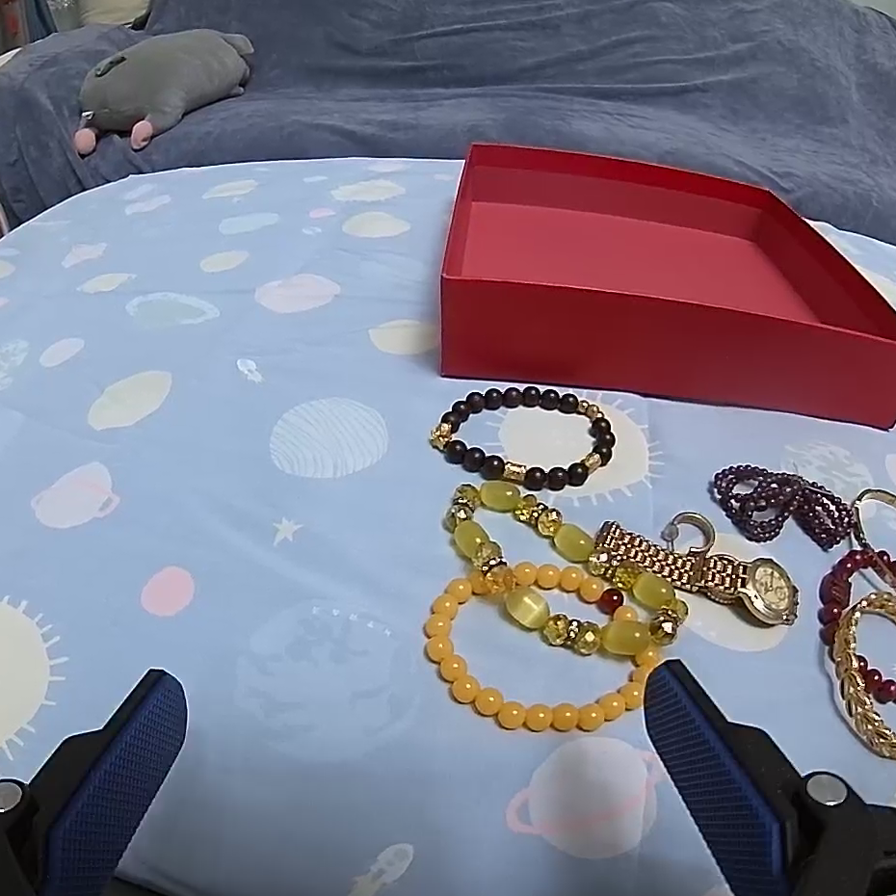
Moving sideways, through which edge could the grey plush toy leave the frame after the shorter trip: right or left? left
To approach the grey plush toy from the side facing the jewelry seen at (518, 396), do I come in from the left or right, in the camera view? right
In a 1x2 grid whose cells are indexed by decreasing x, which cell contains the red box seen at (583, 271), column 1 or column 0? column 0
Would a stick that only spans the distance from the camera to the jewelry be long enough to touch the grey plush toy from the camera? no
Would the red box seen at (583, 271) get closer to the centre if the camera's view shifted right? yes
